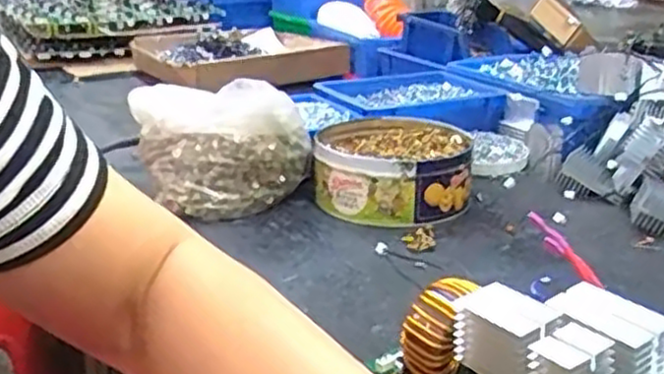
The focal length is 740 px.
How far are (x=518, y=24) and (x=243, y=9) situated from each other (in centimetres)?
68.3

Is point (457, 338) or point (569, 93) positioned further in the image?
point (569, 93)

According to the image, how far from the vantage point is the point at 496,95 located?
2.918ft

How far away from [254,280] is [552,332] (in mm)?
146

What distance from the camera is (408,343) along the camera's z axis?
1.368ft

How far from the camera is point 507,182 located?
0.726 m

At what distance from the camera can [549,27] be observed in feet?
3.502

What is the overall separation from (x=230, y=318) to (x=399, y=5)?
109.5 cm

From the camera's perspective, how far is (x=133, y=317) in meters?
0.363

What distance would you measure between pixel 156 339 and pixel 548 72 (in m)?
0.684

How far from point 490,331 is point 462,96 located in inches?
23.73

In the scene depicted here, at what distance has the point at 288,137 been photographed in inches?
26.96

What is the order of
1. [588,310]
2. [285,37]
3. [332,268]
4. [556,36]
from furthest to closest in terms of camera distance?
[285,37] → [556,36] → [332,268] → [588,310]

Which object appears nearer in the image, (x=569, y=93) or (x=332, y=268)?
(x=332, y=268)

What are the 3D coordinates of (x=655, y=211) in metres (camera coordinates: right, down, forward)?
(0.283, 0.021, 0.626)

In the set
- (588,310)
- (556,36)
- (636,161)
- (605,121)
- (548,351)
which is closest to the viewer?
(548,351)

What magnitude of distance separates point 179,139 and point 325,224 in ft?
0.511

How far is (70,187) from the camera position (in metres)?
0.326

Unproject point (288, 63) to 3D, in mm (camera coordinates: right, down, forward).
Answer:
(-71, -206, 1238)

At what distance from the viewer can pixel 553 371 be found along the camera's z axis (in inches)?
12.73

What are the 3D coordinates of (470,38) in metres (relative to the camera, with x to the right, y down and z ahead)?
(0.211, -0.226, 1.107)

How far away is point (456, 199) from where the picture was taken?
0.665 meters
